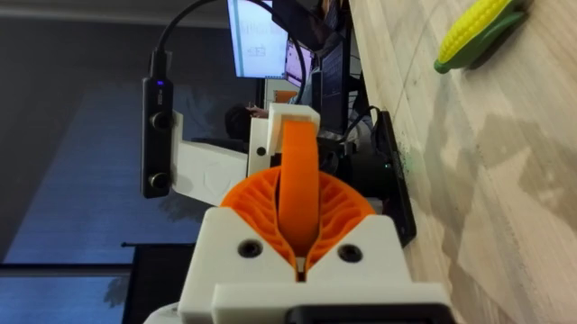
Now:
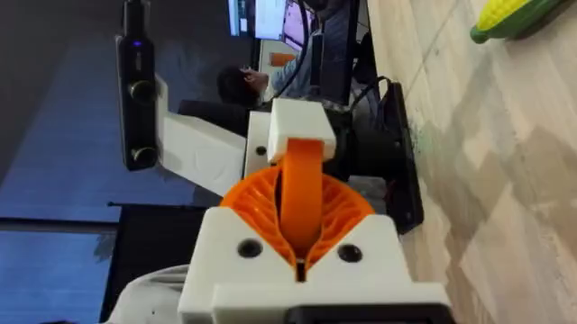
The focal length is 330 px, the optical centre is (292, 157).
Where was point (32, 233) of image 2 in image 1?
[47, 278]
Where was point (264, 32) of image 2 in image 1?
[268, 72]
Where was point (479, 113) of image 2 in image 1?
[451, 132]
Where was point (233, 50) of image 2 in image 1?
[239, 91]
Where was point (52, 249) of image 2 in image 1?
[66, 294]
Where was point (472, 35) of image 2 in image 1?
[436, 67]
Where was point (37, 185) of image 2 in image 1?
[53, 230]
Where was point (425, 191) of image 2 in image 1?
[416, 206]
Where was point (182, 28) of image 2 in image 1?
[190, 73]
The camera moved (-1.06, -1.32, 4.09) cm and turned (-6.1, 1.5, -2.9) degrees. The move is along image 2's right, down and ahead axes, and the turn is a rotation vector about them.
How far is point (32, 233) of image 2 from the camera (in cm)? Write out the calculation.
In image 1: (47, 278)
Lens distortion: small
Without the rotation = (47, 278) rotated by (6.1, -1.5, 2.9) degrees = (36, 229)
Disparity in x = 36 - 32 = 4 px, too small to triangulate
Depth by eye ≈ 191.5 cm
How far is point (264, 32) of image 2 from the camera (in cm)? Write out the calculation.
In image 1: (268, 72)
Lens distortion: small
Without the rotation = (268, 72) rotated by (6.1, -1.5, 2.9) degrees = (264, 32)
Disparity in x = 264 - 264 = 0 px, too small to triangulate
Depth by eye ≈ 165.4 cm
